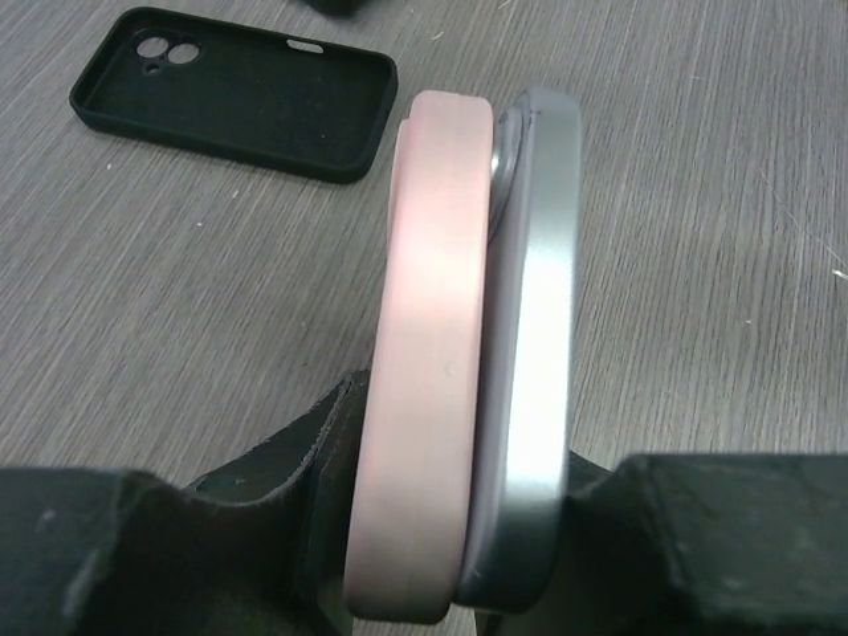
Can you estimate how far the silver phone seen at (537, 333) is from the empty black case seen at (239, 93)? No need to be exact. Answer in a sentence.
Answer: Between the empty black case seen at (239, 93) and the silver phone seen at (537, 333), the distance is 0.25 metres.
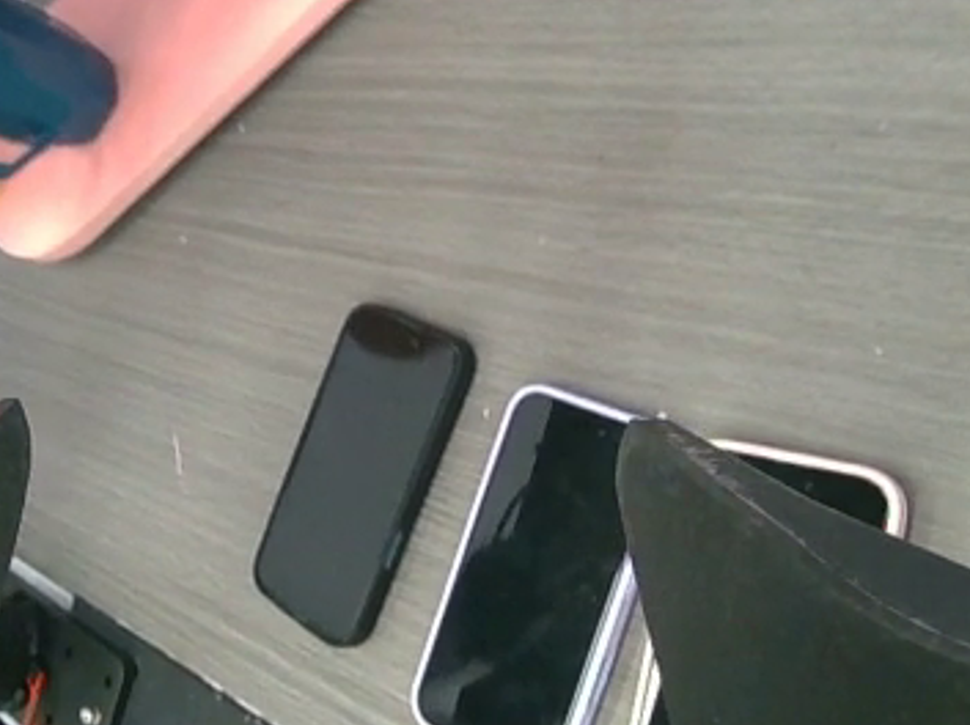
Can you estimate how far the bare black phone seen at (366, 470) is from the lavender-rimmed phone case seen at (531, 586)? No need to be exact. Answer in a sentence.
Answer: Between the lavender-rimmed phone case seen at (531, 586) and the bare black phone seen at (366, 470), the distance is 0.10 metres.
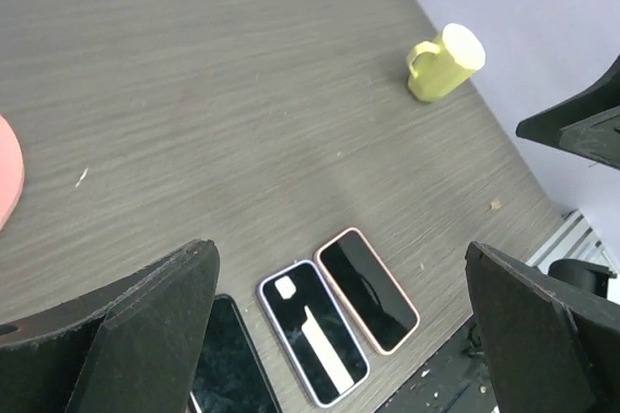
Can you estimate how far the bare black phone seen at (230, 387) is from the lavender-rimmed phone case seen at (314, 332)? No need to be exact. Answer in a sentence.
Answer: Between the lavender-rimmed phone case seen at (314, 332) and the bare black phone seen at (230, 387), the distance is 0.10 metres.
